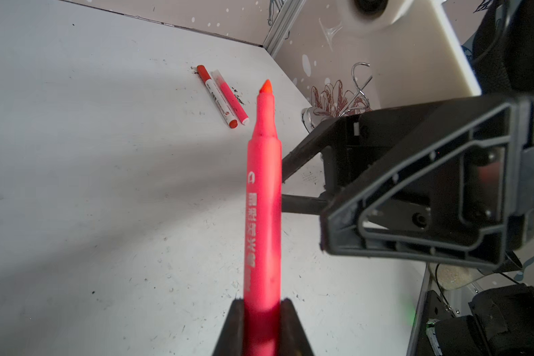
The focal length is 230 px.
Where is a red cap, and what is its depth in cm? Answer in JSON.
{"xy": [202, 71], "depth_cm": 43.7}
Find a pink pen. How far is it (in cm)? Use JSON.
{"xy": [229, 95], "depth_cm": 44.0}
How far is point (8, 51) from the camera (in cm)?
26.6
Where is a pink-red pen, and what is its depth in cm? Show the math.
Position in the image: (262, 239)
Opposite edges: (245, 232), (280, 233)
Size in the image = √((280 − 245)² + (233 − 232)²) = 35 px
Physical size ≈ 1.4 cm
Depth = focal length × physical size / size in the image = 230 × 1.4 / 35 = 9.2 cm
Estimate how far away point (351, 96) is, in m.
0.650
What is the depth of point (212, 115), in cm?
39.9
